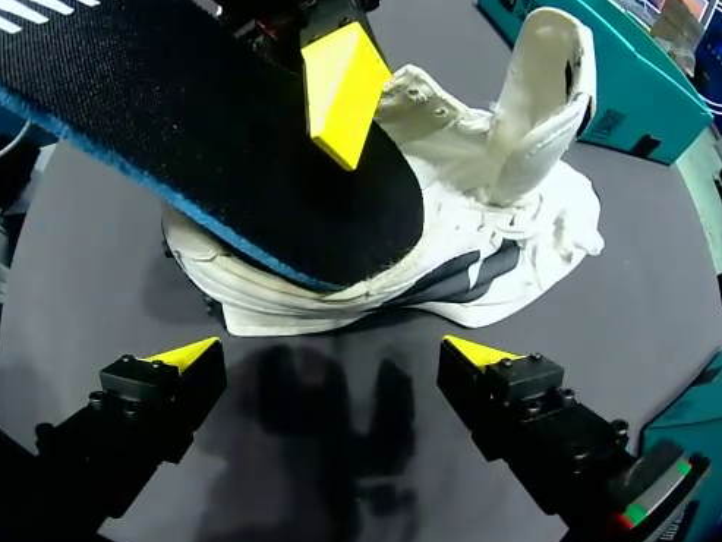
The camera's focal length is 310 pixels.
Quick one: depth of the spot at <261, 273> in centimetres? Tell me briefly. The depth is 12 cm.
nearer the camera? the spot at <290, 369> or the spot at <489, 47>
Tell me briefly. The spot at <290, 369> is closer to the camera.
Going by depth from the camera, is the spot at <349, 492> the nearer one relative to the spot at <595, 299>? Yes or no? Yes
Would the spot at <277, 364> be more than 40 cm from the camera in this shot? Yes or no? No
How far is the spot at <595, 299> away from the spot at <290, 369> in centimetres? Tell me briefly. My estimate is 25 cm.
